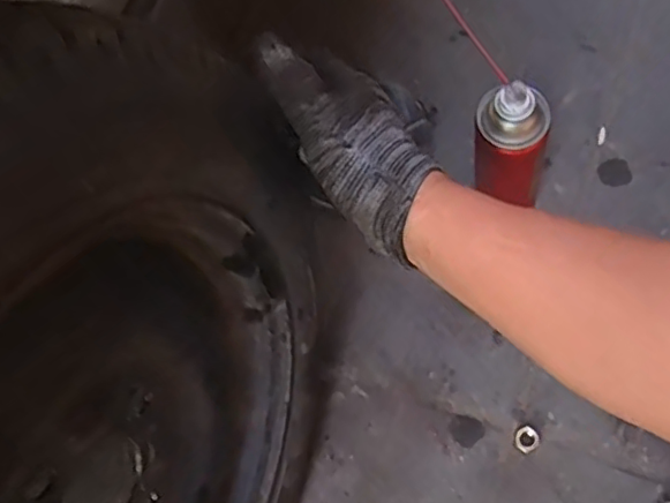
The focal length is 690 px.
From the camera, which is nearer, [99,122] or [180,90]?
[99,122]

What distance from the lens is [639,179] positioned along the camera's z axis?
657 millimetres

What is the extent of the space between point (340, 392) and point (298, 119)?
314mm

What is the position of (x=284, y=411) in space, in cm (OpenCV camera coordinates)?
(-3.6, 11.9, 51.8)

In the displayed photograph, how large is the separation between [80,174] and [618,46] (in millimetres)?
609

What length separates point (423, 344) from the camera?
0.62m

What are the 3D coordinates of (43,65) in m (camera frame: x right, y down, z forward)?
(-0.100, -0.064, 0.266)

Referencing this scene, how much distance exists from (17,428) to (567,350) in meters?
0.25

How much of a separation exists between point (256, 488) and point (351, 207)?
0.25 m

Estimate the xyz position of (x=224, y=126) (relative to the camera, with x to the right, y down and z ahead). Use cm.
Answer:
(-5.4, -6.3, 37.0)

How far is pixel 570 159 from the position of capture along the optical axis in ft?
2.21

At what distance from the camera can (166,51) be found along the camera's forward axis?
328 mm

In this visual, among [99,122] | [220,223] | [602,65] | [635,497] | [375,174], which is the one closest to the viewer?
[99,122]

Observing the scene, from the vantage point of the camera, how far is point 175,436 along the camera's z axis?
1.402 feet

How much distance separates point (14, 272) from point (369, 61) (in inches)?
22.22

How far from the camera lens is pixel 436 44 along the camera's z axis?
0.70 meters

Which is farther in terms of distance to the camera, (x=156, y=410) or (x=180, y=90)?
(x=156, y=410)

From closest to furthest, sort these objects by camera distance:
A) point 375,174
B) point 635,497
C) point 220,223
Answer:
1. point 375,174
2. point 220,223
3. point 635,497

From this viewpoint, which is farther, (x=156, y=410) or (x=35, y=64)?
(x=156, y=410)

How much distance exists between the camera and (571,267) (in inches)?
12.52

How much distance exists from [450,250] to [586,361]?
0.293 ft

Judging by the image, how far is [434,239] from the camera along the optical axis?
362mm

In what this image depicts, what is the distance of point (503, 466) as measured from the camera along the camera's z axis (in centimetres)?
57.4
